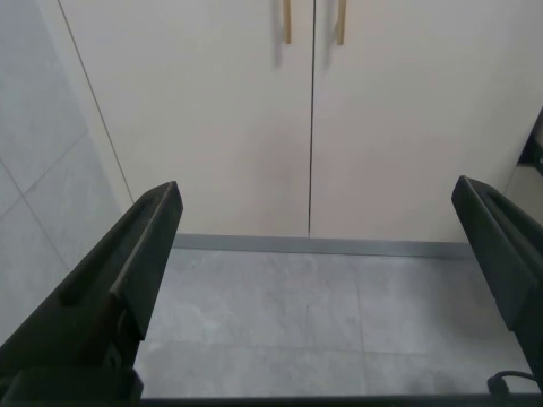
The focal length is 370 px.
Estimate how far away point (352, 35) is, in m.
0.562
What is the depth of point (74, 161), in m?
0.652
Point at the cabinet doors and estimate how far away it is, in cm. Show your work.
Location: (303, 103)
Edge pixels: (103, 118), (310, 118)
Span in pixels = 310 - 103 = 207 px
Real span ~ 38.5 cm
Distance = focal length * real span / span in pixels = 370 * 38.5 / 207 = 68.8 cm
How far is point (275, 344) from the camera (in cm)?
77.9
